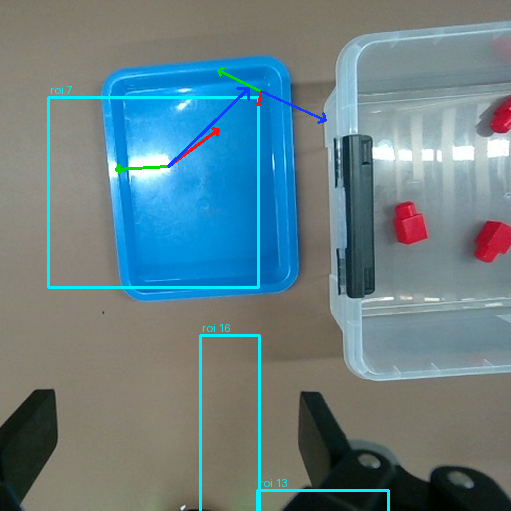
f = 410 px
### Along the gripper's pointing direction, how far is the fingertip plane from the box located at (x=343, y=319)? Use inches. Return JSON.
{"value_in": 13}

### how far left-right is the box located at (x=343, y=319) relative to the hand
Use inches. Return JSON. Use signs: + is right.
{"right_in": 7}

